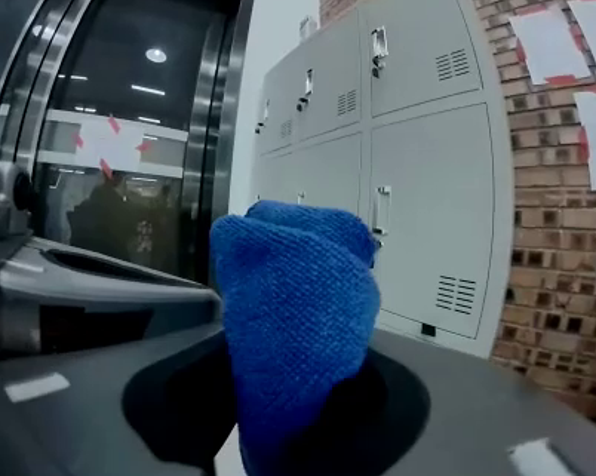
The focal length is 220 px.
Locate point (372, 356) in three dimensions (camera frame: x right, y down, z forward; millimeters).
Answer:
(25, 41, 72)

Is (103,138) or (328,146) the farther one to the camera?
(103,138)

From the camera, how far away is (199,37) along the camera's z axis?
906 mm

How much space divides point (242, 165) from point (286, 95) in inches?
14.35

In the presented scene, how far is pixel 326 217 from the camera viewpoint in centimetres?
7.6

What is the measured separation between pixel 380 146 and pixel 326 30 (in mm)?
530

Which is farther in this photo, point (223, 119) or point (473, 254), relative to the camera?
point (223, 119)

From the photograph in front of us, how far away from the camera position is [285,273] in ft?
0.220

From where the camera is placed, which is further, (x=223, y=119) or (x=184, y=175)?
(x=184, y=175)

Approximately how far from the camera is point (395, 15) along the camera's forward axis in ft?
1.302

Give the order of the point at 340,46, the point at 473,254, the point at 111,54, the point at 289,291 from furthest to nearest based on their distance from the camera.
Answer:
the point at 111,54
the point at 340,46
the point at 473,254
the point at 289,291

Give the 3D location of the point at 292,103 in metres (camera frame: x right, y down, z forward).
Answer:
(-0.015, -0.509, 0.753)

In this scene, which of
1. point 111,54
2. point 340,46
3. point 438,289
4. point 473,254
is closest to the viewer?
point 473,254

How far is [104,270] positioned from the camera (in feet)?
0.287

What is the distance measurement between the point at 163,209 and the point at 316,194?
30.32 inches

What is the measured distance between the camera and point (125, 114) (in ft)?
2.581

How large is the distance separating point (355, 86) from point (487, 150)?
38.8 cm

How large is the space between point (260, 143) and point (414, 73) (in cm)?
71.2

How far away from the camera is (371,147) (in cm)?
50.3

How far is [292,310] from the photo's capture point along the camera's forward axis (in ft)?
0.214

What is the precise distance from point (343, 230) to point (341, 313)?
27 mm

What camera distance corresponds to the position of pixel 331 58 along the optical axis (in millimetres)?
589

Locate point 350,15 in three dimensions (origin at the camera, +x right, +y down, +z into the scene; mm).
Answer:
(183, -701, 505)
